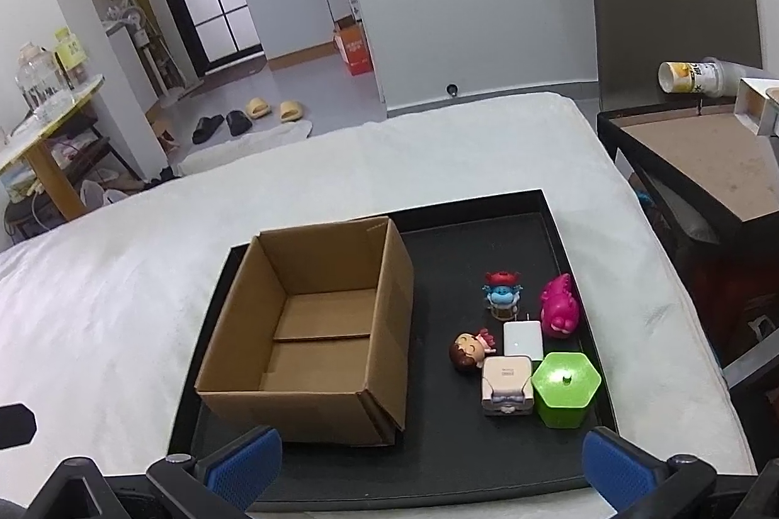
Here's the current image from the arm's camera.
Measured from the camera, the farther of the small doll and the tipped cup is the tipped cup.
To grasp the pink dinosaur, the gripper must open about 4 centimetres.
Between the white charger and the green hexagonal pot, the greater distance from the camera belongs to the white charger.
Depth comparison of the black tray and the dark side table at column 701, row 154: the farther is the dark side table.
In camera coordinates, the pale boxy toy has a depth of 37 centimetres.
